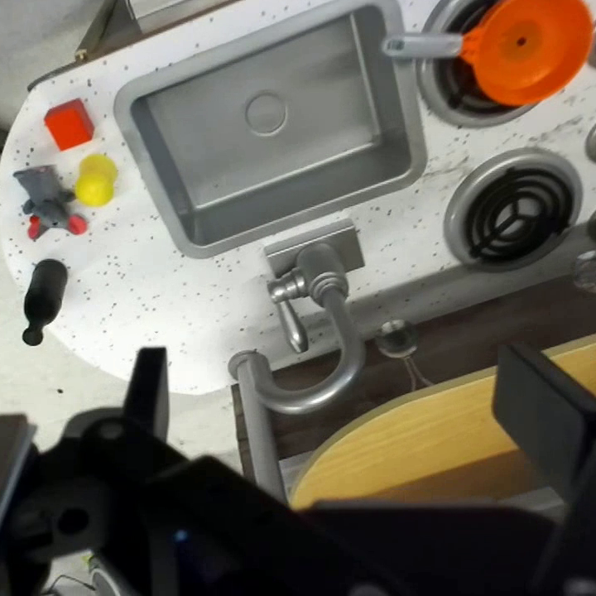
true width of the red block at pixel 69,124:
35 mm
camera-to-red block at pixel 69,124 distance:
491 mm
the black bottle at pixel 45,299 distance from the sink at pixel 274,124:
278 mm
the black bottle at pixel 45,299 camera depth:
540 mm
